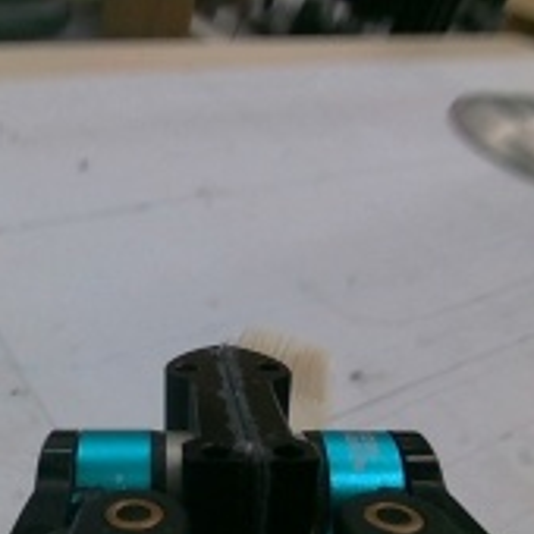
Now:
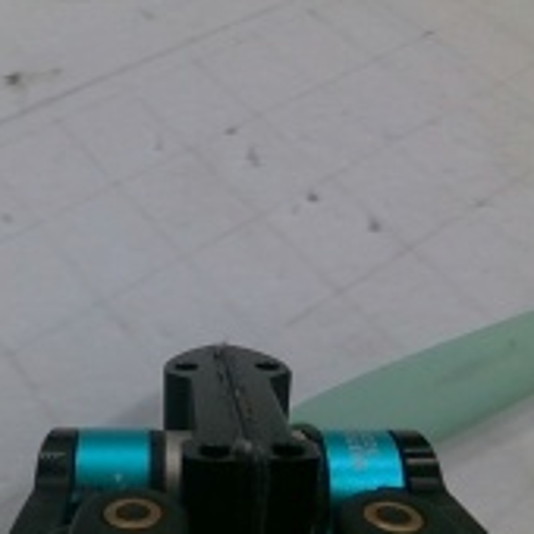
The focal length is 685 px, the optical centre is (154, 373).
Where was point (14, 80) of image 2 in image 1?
[352, 375]
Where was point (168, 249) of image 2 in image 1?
[493, 516]
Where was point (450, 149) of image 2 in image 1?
out of view
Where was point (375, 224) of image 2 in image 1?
out of view
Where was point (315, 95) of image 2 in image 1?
out of view
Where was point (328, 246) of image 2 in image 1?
out of view
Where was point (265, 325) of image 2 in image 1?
out of view
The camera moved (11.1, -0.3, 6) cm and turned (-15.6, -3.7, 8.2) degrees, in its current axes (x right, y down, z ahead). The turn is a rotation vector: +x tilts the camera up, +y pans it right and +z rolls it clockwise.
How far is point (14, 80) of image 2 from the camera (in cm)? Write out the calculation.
Match in image 1: (352, 375)
Lens distortion: small
With the camera's turn undone = (352, 375) rotated by (15.6, 3.7, -8.2) degrees = (395, 148)
Disparity in x = 395 - 14 = 381 px
Pixels from centre = 395 - 154 = 241 px
Depth = (focal length × move right - pixels from centre × move ahead) / disparity = (685 × 11.1 - 241 × 6) / 381 = (7603.5 - 1446) / 381 = 6157.5 / 381 = 16.2 cm
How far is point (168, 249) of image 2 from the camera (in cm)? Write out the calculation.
Match in image 1: (493, 516)
Lens distortion: small
With the camera's turn undone = (493, 516) rotated by (15.6, 3.7, -8.2) degrees = (550, 276)
Disparity in x = 550 - 168 = 382 px
Pixels from centre = 550 - 154 = 396 px
Depth = (focal length × move right - pixels from centre × move ahead) / disparity = (685 × 11.1 - 396 × 6) / 382 = (7603.5 - 2376) / 382 = 5227.5 / 382 = 13.7 cm
